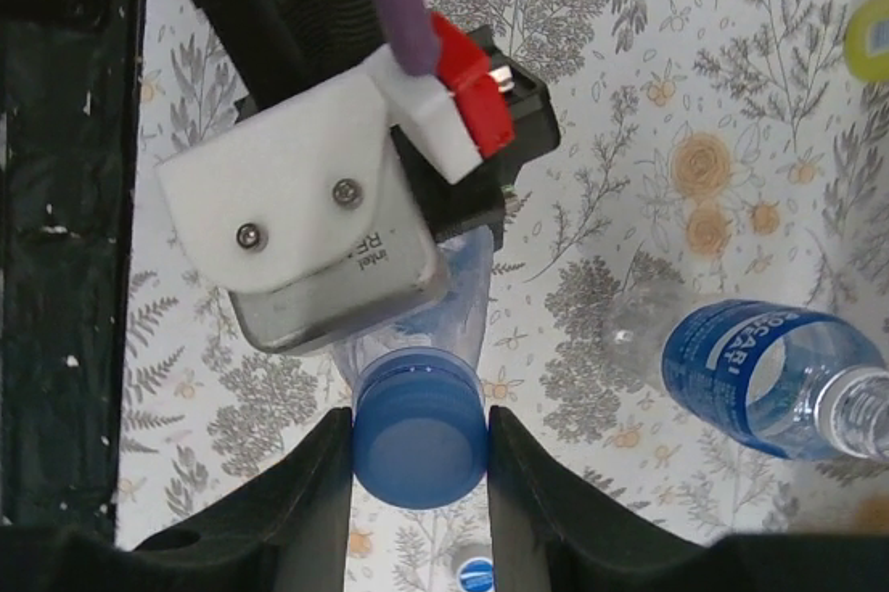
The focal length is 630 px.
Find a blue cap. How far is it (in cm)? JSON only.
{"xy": [421, 430], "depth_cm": 13.5}
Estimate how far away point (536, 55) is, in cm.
36.9
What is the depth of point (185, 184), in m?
0.121
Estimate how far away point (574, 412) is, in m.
0.412
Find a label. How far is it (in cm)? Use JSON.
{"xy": [714, 349], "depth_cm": 26.7}
